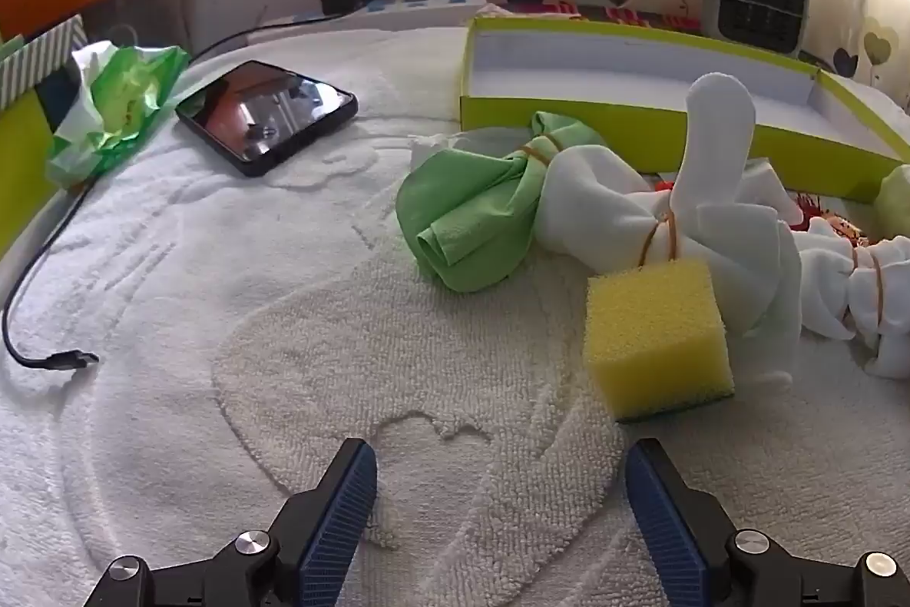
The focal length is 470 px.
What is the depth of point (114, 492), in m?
0.107
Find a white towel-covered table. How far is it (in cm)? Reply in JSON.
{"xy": [195, 342], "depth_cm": 14.5}
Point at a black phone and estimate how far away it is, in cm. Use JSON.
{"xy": [268, 115], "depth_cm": 23.3}
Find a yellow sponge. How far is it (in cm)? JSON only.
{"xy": [656, 334], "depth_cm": 11.0}
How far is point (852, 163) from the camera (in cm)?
18.6
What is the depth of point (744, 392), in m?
0.130
